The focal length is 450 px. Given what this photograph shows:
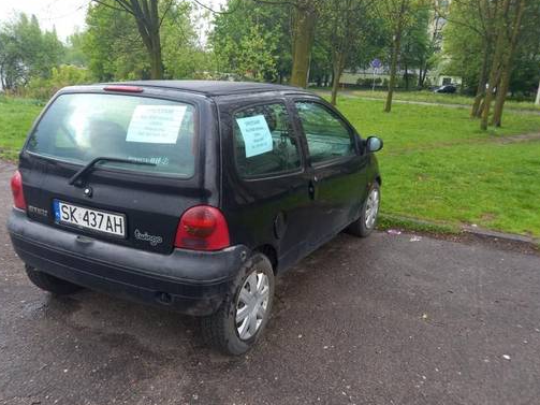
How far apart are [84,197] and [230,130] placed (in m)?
0.97

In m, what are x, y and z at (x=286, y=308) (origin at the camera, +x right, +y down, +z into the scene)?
(0.12, 0.83, 3.53)

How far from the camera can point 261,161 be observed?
9.73 feet

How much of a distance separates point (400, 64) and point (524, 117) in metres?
39.4

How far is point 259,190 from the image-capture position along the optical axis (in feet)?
9.33

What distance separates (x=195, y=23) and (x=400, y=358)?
1116 inches

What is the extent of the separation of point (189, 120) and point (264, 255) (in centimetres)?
102

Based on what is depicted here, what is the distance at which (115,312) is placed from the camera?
3.32m

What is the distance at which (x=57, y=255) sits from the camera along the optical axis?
111 inches

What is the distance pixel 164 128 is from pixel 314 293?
6.35ft

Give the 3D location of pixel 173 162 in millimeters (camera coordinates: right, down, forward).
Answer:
(-548, -225, 2561)

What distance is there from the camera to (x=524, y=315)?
143 inches

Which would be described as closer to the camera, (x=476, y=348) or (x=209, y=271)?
(x=209, y=271)

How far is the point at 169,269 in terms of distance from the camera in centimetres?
250

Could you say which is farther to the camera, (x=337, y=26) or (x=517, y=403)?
(x=337, y=26)

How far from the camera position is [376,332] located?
3237 mm

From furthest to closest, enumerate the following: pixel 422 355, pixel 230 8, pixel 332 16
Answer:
pixel 332 16 → pixel 230 8 → pixel 422 355

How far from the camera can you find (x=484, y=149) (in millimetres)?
11263

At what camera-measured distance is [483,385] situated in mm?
2728

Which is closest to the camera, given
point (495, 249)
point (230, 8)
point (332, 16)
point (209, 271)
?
point (209, 271)

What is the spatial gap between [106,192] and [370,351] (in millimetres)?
1963

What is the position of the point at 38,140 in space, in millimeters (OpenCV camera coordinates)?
(-1592, -427, 3080)

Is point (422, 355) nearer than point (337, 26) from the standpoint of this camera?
Yes
